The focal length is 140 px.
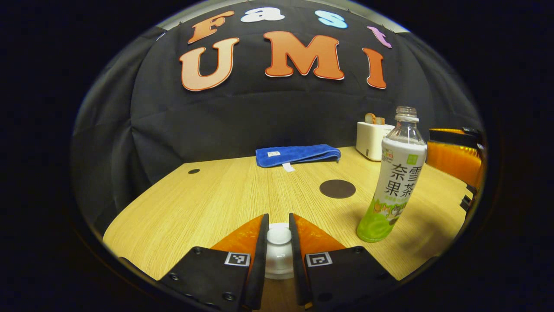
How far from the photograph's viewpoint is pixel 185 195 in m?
0.335

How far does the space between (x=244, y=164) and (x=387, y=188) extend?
0.533 metres

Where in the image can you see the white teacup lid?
(279, 249)

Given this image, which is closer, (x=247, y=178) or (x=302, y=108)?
(x=247, y=178)

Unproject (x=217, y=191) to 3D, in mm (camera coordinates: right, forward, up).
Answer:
(-176, 368, -108)

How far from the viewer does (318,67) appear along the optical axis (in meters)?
0.469

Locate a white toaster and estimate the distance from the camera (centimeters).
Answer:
(372, 138), 45.5 centimeters

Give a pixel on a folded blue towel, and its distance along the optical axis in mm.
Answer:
[298,154], 561 mm

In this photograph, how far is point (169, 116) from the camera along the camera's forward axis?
49.1 centimetres

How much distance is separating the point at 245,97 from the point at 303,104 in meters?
0.257

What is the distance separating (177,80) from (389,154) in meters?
0.807

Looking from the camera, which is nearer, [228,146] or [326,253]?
[326,253]

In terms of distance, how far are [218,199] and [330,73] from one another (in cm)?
70.3

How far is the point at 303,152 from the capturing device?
574 mm

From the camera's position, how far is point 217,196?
0.344m

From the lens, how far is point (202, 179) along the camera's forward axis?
1.480ft

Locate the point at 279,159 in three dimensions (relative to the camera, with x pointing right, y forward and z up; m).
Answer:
(0.005, 0.554, 0.000)

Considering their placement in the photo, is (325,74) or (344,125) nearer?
(325,74)

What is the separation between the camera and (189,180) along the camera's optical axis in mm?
443

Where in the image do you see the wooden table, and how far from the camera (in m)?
(207, 199), 0.323 m

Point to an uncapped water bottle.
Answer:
[394, 182]

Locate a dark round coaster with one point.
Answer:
[337,189]

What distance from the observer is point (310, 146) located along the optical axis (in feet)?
2.013
